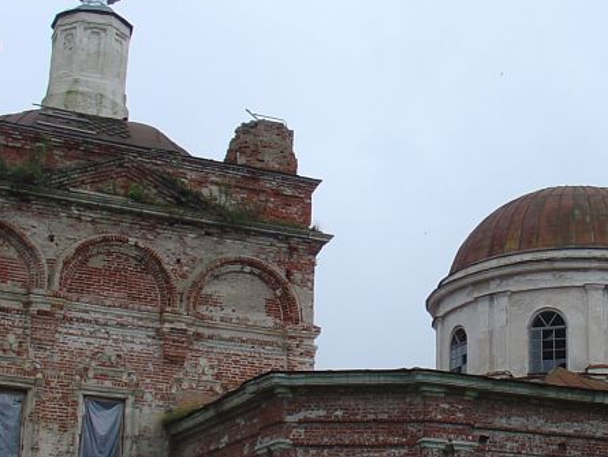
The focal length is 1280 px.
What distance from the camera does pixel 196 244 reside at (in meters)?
22.3

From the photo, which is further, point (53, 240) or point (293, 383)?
point (53, 240)

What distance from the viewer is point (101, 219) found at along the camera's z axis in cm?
2180

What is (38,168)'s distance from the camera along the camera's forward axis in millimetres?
21549

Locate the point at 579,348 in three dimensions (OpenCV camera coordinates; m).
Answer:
(5.27, 2.29, 24.08)

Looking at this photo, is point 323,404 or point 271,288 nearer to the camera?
point 323,404

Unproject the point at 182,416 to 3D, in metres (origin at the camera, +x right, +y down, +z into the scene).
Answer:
(-1.92, 2.99, 20.58)

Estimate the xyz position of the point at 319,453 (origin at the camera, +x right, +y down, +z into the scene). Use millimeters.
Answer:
(199, 3022, 17191)

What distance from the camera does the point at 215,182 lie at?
75.2 feet

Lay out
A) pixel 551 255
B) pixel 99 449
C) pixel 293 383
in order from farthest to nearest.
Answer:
pixel 551 255 > pixel 99 449 > pixel 293 383

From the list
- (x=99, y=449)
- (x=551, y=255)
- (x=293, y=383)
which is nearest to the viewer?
(x=293, y=383)

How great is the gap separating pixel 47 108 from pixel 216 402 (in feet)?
25.5

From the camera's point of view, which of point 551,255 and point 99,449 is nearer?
point 99,449

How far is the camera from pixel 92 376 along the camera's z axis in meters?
21.0

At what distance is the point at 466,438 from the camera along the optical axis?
55.8 ft

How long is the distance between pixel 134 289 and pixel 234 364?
2076 mm

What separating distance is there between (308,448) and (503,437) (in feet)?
8.84

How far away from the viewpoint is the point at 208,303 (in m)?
22.2

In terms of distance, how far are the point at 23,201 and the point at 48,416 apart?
3499 mm

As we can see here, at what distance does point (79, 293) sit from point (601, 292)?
32.1 ft

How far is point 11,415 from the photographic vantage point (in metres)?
20.5

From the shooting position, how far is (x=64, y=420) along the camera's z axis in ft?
67.7

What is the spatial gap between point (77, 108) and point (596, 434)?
467 inches
